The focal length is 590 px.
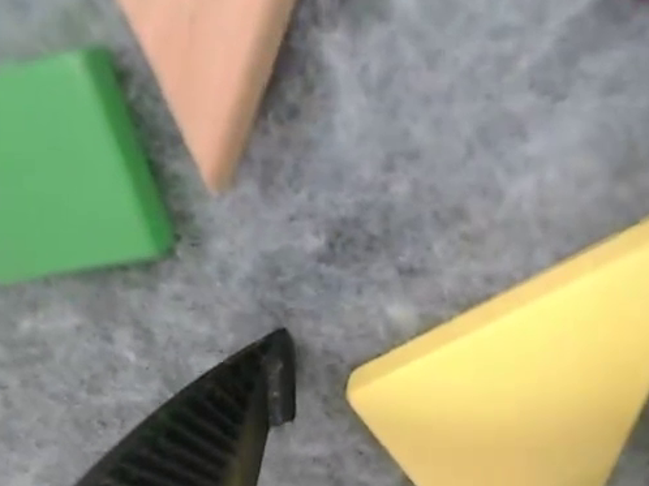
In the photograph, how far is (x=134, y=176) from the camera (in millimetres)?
101

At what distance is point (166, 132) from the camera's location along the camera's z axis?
10.4 centimetres

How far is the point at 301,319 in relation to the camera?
0.12 metres

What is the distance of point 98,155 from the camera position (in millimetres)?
98

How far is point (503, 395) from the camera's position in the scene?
10.6cm

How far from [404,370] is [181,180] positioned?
0.176 ft

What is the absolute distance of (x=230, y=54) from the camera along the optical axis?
3.41 inches

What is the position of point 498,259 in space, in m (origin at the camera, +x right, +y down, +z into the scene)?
(0.031, 0.003, 0.104)

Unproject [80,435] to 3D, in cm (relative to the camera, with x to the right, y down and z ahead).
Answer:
(-5.7, 4.5, 13.7)

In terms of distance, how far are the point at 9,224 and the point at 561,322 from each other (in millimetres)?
97

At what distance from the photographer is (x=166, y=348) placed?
0.12m

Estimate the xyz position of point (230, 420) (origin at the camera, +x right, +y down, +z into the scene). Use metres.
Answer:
(-0.016, 0.030, 0.100)

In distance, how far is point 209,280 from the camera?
11.5 cm

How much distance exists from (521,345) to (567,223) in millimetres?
22

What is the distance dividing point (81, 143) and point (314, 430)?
74mm

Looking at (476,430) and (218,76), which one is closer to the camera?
(218,76)

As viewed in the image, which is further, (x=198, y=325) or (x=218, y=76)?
(x=198, y=325)

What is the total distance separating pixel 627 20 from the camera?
0.09 m

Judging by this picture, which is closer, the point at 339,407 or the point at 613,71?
the point at 613,71
